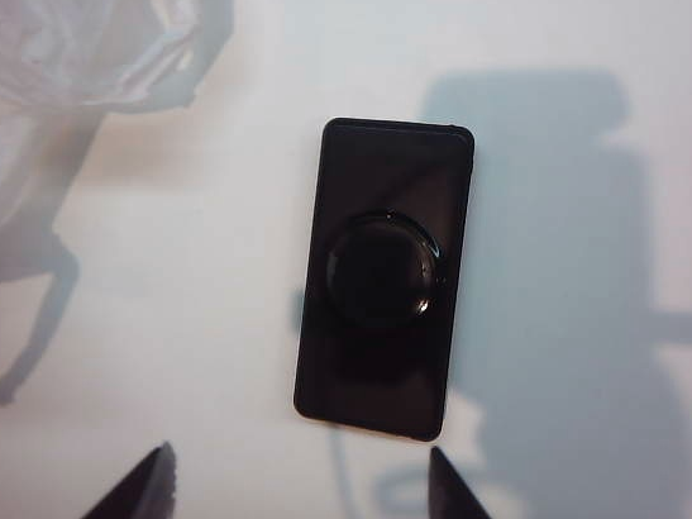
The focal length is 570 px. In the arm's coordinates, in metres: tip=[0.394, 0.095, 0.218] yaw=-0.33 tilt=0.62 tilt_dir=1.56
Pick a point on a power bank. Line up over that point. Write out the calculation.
Power bank: at (383, 276)
Where the gripper would land: (418, 330)
Gap right in the picture ≈ -0.015 m
Gap up in the picture ≈ 0.023 m
Picture right, in the arm's axes = (cos(yaw), sin(yaw)) = (cos(-0.33), sin(-0.33)) = (0.946, -0.324)
Picture up, in the arm's axes = (-sin(yaw), cos(yaw)) = (0.324, 0.946)
Move = gap right × picture right + gap up × picture up = -0.015 × (0.946, -0.324) + 0.023 × (0.324, 0.946) = (-0.007, 0.027) m
Target = tip + move = (0.394, 0.095) + (-0.007, 0.027) = (0.387, 0.122) m
Length of the move = √((-0.007)² + 0.027²) = 0.028 m
Lined up to begin with (within 0.02 m)? 0.028 ≥ 0.02, so no
